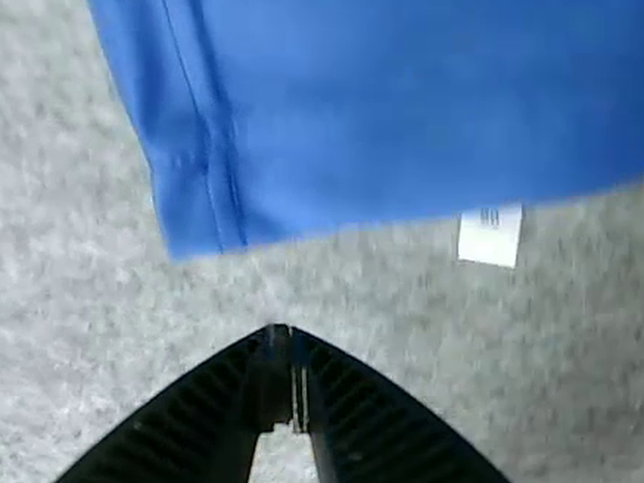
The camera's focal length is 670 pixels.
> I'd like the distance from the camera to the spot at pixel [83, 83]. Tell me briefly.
5.9in or so.
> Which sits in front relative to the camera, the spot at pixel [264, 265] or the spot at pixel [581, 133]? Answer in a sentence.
The spot at pixel [581, 133] is in front.
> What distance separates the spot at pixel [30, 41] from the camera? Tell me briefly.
Close to 5.7in.
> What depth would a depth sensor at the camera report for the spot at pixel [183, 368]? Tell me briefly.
Close to 7.7in.
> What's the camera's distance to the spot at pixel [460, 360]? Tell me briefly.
7.6in, roughly.
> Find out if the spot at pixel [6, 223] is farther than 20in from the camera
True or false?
False.
